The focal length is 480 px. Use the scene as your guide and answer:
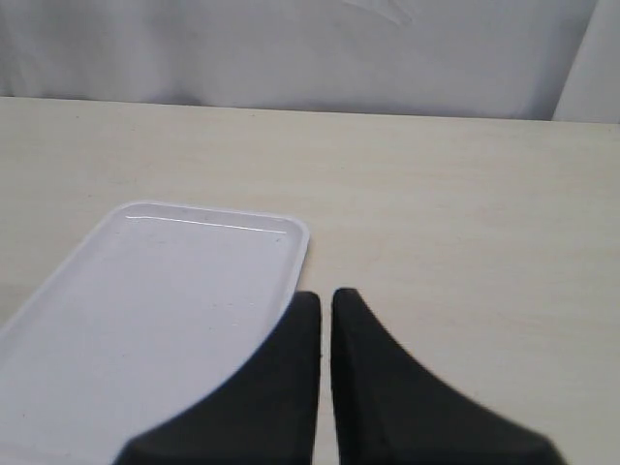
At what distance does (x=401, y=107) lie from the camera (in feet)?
2.32

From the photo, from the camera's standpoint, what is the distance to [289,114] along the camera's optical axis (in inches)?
27.36

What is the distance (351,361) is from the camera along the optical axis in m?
0.08

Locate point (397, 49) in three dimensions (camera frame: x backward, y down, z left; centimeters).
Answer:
(-65.9, -22.8, -12.2)

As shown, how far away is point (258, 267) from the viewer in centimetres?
41.8

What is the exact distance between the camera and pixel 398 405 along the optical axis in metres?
0.07

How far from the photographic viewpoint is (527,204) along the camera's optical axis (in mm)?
503

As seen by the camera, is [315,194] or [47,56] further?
[47,56]

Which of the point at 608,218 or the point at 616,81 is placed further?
the point at 616,81

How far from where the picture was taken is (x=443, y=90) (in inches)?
26.94

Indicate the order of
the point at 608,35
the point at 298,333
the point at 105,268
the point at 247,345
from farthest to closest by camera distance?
1. the point at 608,35
2. the point at 105,268
3. the point at 247,345
4. the point at 298,333

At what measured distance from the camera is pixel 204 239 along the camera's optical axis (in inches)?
17.72

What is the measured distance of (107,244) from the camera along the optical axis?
1.450 feet

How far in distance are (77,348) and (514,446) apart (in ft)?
1.17

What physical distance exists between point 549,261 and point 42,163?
1.820ft

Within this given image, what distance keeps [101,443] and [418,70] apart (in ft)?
1.91

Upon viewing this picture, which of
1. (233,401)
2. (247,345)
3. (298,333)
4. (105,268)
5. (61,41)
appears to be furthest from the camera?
(61,41)

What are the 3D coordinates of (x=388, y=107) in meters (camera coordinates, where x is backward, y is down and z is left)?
(-0.708, -0.161, -0.119)

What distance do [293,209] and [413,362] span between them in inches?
16.32

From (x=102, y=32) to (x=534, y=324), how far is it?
651 millimetres

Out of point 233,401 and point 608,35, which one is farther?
point 608,35

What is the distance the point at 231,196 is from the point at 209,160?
0.09 metres

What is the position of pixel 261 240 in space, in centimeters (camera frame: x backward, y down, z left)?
(-44.9, 2.3, 4.5)
